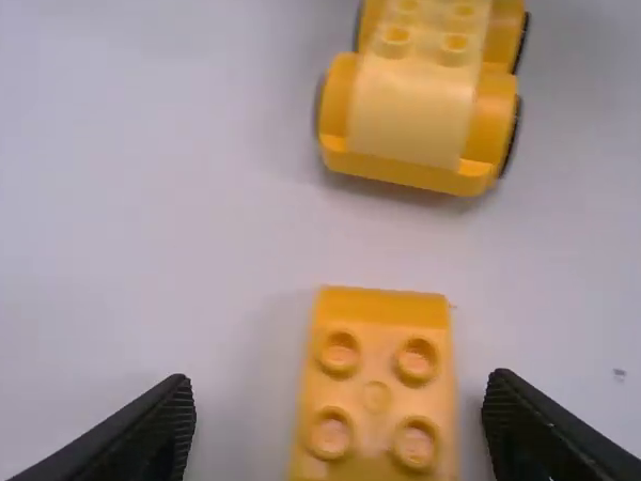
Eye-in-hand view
In this image, the depth of the spot at column 582, row 74 is roughly 0.17 m.
The z-distance from the camera to the spot at column 640, row 65 is 0.17 m.
Measured from the camera, the spot at column 172, row 165 is 0.16 m away.
The direct distance between the spot at column 26, row 171 and the spot at column 172, row 165 works out to 0.06 m.
In this photo, of the spot at column 187, row 329 and the spot at column 26, row 171, the one closer to the camera is the spot at column 187, row 329.
Seen from the camera, the spot at column 228, row 186 lies at a depth of 0.15 m.
In this image, the depth of the spot at column 214, row 312 is roughly 0.12 m.
